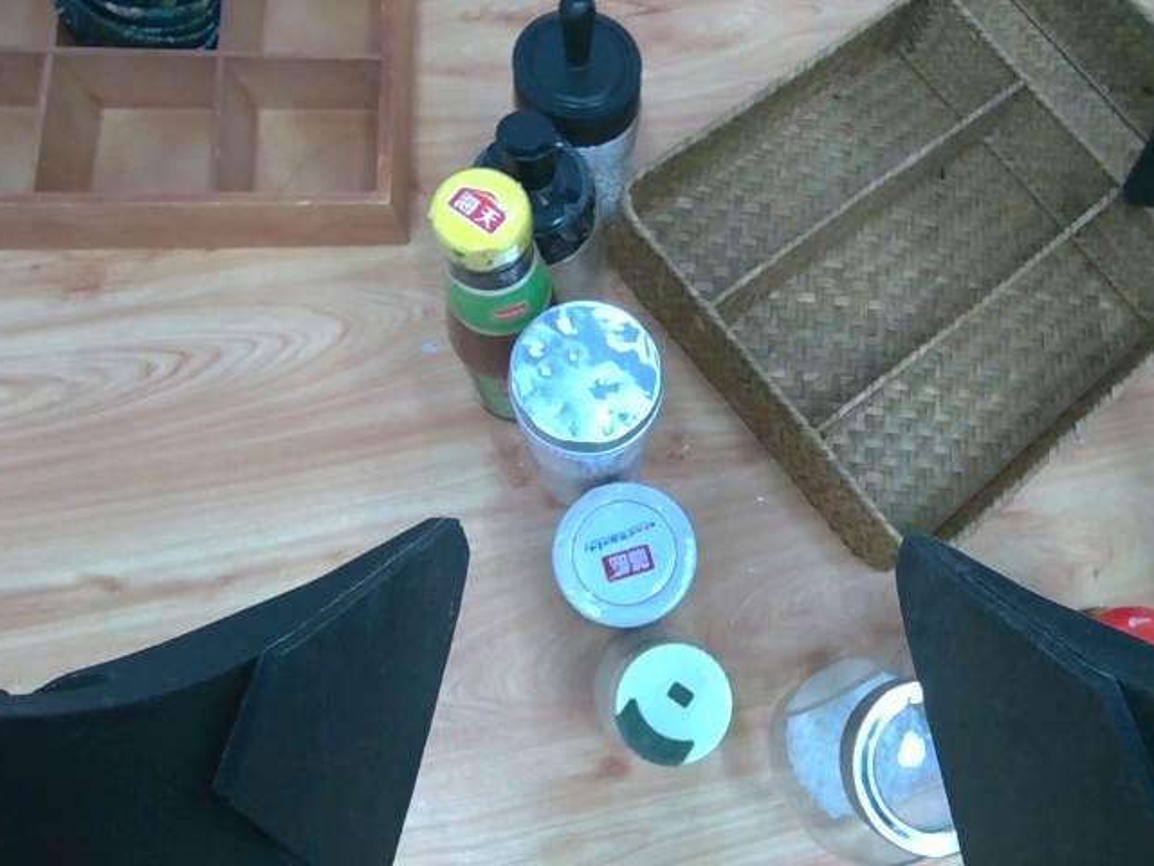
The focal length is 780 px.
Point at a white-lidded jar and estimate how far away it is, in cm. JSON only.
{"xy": [626, 545], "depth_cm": 32.9}
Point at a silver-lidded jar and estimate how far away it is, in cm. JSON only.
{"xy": [585, 365], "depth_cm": 28.8}
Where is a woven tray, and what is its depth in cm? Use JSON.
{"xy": [893, 260], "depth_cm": 48.3}
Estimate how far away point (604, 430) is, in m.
0.285
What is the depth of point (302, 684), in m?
0.089
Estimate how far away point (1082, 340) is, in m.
0.485
